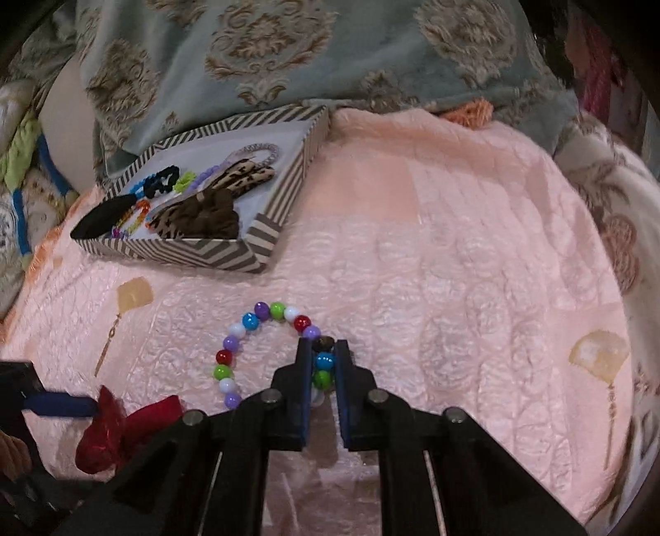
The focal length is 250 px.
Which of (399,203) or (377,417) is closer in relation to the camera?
(377,417)

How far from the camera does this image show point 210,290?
0.552 ft

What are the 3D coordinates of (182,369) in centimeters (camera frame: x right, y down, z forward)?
(-8.4, 5.4, 13.2)

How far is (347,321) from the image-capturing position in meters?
0.14

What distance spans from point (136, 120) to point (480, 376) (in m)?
0.60

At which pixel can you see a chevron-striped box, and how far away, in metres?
(231, 254), 0.155 metres

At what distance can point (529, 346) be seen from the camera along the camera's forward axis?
0.10 m

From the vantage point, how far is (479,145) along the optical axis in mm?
181

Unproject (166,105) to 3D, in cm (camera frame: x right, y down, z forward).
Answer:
(-27.1, -31.2, 30.4)

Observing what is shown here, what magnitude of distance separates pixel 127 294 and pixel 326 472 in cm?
22.0

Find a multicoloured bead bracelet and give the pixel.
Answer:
(264, 321)

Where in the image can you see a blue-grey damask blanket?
(288, 50)

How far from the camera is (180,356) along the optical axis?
0.14 metres

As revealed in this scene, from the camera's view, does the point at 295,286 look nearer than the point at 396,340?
No

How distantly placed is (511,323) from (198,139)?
44.3cm

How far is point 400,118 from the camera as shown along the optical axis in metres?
0.21

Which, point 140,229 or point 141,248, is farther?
point 140,229

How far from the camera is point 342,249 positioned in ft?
0.55

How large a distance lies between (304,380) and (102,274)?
0.28m

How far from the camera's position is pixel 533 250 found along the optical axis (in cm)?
13.9
